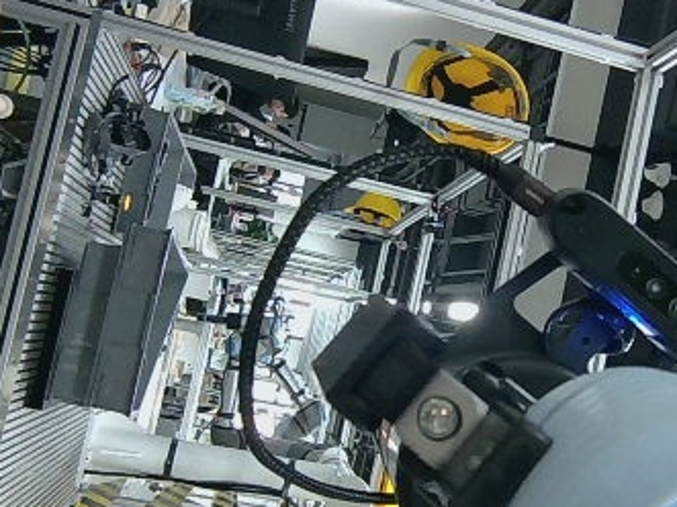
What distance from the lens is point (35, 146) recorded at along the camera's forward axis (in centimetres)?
194.8

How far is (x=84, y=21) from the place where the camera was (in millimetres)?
1990

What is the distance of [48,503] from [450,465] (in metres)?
2.65

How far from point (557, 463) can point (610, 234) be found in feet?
0.52

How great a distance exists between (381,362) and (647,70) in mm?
1356

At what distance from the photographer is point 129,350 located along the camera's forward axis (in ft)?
7.05

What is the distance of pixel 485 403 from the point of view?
0.19 metres

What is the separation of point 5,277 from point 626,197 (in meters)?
1.19

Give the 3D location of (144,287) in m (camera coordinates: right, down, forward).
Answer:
(-0.427, 0.077, 2.176)

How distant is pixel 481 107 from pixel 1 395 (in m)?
1.19

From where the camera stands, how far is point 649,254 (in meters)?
0.30

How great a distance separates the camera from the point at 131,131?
2.27 meters

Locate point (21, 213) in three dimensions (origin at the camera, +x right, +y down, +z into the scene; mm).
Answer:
(-608, -75, 1935)

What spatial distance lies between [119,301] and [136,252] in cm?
11.6

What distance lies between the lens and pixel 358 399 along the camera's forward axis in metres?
0.21

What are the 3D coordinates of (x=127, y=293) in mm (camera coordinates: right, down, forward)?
(-461, 90, 2169)

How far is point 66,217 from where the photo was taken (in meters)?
2.08

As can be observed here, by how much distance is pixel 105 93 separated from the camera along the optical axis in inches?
86.40
